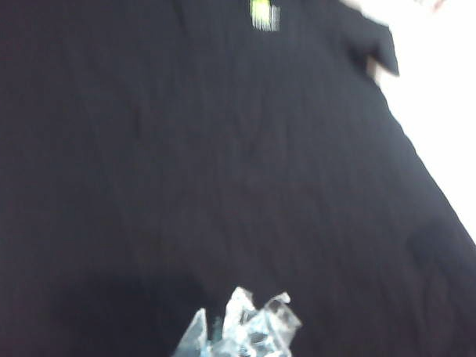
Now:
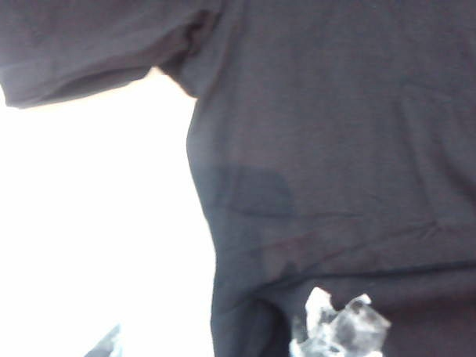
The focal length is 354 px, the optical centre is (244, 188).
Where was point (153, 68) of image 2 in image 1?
out of view
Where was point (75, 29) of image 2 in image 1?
out of view
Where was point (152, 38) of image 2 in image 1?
out of view
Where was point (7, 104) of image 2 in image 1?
out of view
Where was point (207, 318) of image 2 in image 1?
out of view
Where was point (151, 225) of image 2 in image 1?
out of view
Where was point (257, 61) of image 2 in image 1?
out of view
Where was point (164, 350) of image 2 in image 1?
out of view
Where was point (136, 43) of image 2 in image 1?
out of view
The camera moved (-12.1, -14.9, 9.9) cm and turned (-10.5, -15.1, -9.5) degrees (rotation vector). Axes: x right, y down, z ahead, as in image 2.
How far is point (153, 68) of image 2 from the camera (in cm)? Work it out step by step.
Same point in image 1: out of view, so can't triangulate
Depth ~ 16.5 cm
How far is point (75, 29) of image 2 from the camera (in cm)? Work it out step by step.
Same point in image 1: out of view, so can't triangulate
Depth ~ 15.9 cm
